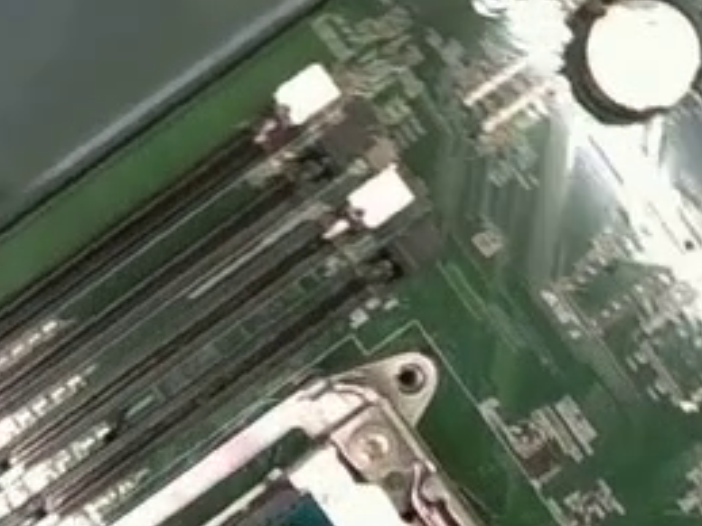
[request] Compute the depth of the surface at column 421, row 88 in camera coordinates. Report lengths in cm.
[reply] 19.6 centimetres
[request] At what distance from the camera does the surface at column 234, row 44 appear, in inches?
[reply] 7.3 inches
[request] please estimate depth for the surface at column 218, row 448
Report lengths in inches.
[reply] 7.5 inches
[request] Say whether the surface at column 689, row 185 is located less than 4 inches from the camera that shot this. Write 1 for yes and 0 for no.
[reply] 0
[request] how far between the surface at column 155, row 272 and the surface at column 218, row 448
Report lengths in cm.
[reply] 3.3 centimetres
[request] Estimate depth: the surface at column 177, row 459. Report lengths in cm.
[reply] 18.9 centimetres
